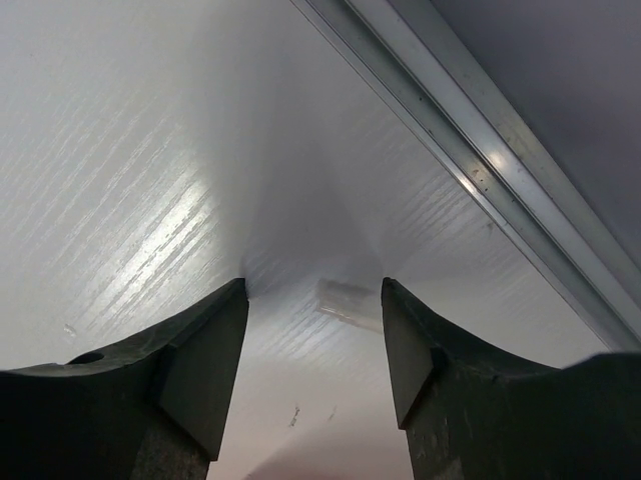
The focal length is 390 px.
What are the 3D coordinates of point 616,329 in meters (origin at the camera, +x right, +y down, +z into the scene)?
(0.140, 0.045, 0.189)

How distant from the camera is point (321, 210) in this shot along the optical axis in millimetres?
137

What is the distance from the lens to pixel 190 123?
12.2cm

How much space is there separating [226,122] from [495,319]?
130 mm

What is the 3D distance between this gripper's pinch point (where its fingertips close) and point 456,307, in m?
0.059

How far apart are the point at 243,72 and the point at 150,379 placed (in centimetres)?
9.0

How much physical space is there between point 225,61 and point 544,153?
0.453 ft

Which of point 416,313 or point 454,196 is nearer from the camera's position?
point 416,313

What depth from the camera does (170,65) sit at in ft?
0.379

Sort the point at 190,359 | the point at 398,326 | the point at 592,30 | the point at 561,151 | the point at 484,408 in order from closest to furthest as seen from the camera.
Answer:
the point at 484,408 → the point at 190,359 → the point at 398,326 → the point at 592,30 → the point at 561,151

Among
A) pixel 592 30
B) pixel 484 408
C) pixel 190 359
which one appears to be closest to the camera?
pixel 484 408

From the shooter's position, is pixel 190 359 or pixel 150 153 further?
pixel 150 153

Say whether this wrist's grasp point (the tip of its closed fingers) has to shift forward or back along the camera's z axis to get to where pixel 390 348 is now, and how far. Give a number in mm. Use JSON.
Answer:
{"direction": "back", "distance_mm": 23}

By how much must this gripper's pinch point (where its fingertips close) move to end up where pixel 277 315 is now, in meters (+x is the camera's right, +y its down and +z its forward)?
(-0.014, 0.012, 0.005)

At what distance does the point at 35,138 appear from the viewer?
0.121 m

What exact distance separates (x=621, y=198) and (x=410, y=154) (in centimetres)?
11.7

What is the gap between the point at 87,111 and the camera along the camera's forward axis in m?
0.119

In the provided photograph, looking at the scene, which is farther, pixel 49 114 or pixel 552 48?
pixel 552 48

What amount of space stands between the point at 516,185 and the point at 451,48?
58mm

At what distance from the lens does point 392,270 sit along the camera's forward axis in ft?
0.491

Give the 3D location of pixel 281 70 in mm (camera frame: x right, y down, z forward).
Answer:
(-14, -50, 118)

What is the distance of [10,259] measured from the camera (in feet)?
0.446

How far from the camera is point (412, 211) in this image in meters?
0.140

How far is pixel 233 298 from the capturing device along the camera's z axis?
125mm

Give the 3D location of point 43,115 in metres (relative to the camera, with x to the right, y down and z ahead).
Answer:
(-0.087, -0.037, 0.118)

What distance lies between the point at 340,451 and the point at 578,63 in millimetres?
195

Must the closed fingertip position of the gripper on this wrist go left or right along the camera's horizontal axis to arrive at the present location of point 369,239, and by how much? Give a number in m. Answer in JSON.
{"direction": "right", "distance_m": 0.020}
